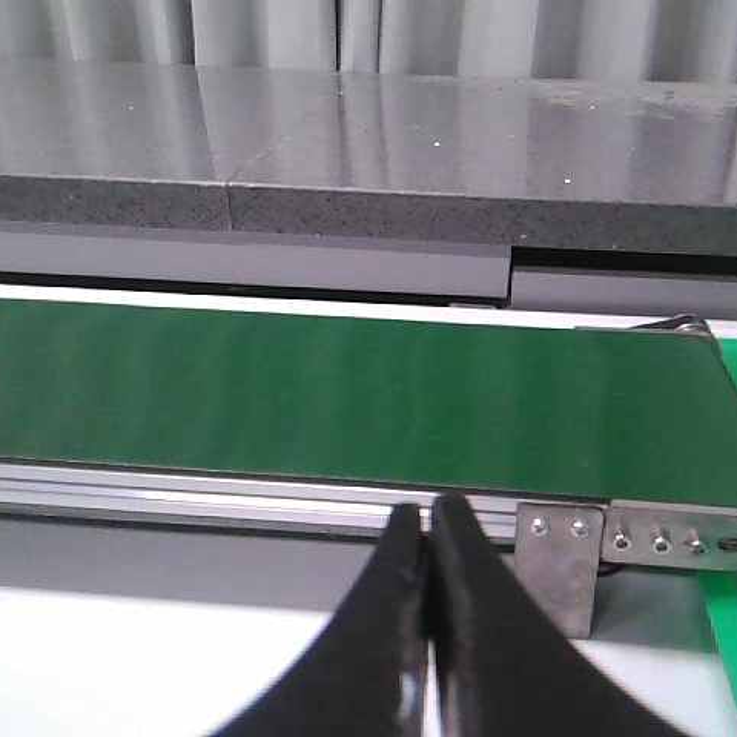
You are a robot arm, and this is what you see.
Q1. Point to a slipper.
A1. not found

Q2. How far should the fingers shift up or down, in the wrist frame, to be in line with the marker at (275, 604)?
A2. not in view

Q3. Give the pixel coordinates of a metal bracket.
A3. (561, 561)

